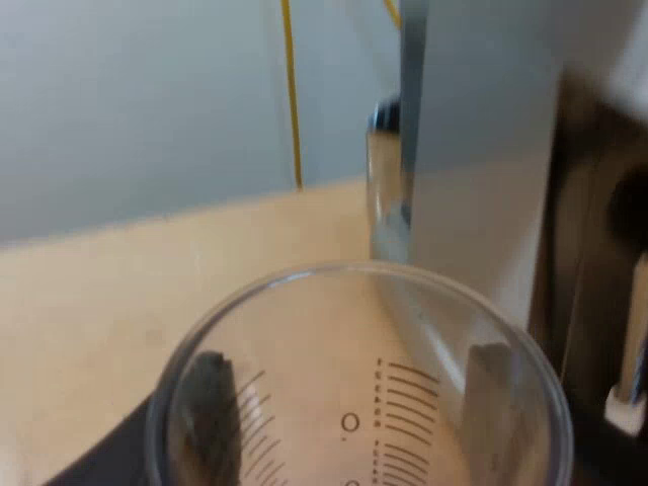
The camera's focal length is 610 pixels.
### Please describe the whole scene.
A clear container with dark printed marks is close to the camera at the bottom of the view. Behind it are a light wood-coloured surface and a pale grey wall with thin yellow lines that look like cord. On the right are a tall grey panel and a dark brown area, both blurry.

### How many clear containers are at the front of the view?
There is one clear container at the front.

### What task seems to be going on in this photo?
The gripper seems to be holding or moving a clear container with measuring marks.

### How far back from the lens is the spot at [16, 174]? Tell me briefly.
About 91.1 centimetres from the camera.

### How far is the spot seen at [476, 182] from me, looking through this camera? Tell me briefly.
24.6 centimetres from the camera.

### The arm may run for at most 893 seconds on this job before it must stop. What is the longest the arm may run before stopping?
893 seconds

